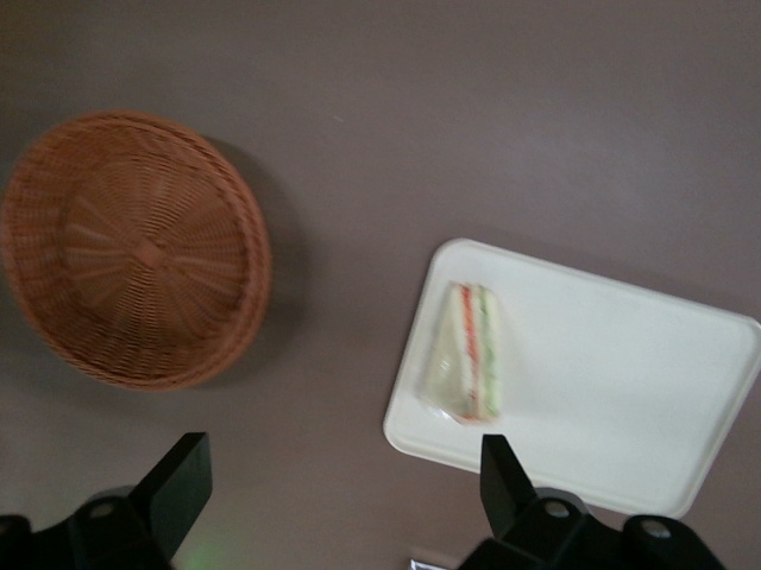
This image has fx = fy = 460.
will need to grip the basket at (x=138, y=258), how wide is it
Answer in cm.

29.1 cm.

